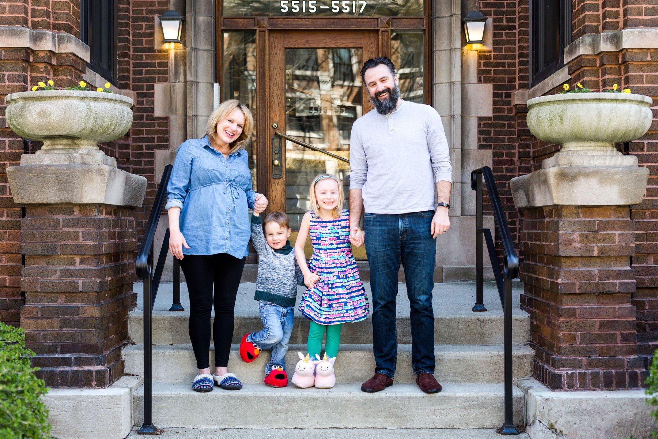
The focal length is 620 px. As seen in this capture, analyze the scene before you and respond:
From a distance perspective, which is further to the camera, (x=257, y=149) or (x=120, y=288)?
(x=257, y=149)

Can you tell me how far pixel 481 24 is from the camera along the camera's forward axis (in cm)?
593

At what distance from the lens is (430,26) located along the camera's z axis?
631 centimetres

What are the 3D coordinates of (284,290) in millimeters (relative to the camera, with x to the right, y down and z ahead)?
(-265, 428, 3719)

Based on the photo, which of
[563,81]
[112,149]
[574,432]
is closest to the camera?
[574,432]

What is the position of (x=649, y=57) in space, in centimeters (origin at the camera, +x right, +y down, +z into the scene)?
(196, -99, 379)

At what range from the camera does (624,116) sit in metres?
3.40

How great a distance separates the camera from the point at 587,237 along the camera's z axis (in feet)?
11.5

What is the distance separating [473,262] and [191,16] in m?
3.65

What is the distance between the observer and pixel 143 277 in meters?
3.38

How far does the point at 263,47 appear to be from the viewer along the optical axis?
6.30 m

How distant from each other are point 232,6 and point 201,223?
3.59m

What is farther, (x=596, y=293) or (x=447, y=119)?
(x=447, y=119)

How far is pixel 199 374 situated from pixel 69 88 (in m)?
1.90

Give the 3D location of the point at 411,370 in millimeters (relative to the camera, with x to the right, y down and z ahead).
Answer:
(509, 924, 3793)

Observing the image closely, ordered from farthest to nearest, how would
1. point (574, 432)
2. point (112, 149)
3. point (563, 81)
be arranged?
point (112, 149)
point (563, 81)
point (574, 432)

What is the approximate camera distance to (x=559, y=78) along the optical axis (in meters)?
4.77

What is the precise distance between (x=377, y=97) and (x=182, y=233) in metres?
1.35

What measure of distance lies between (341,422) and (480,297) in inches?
56.9

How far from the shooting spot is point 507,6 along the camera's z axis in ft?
20.0

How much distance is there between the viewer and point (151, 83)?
609cm

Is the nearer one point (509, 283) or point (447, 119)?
point (509, 283)

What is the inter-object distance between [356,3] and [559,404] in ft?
14.8
